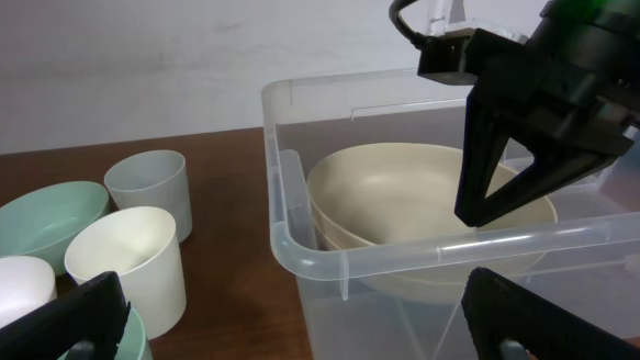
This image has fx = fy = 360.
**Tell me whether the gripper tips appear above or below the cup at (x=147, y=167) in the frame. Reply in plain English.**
In the frame, the gripper tips are below the cup at (x=147, y=167).

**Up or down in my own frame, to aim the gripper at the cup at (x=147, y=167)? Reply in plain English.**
In gripper coordinates, the vertical direction toward the cup at (x=147, y=167) is down.

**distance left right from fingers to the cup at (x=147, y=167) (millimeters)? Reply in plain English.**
With respect to the gripper tips, the lateral displacement of the cup at (x=147, y=167) is 159 millimeters left.

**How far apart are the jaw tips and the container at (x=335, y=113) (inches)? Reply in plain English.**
The container at (x=335, y=113) is located 12.4 inches from the end effector's fingertips.

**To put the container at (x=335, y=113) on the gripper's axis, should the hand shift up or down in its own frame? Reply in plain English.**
In the tool frame, pointing straight at the container at (x=335, y=113) requires the gripper to move down.

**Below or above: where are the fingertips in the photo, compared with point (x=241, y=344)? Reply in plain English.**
In the photo, the fingertips are above point (x=241, y=344).

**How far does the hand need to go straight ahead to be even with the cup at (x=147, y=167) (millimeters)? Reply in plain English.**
Along where the gripper points, the separation between its tips and the cup at (x=147, y=167) is 262 millimeters.

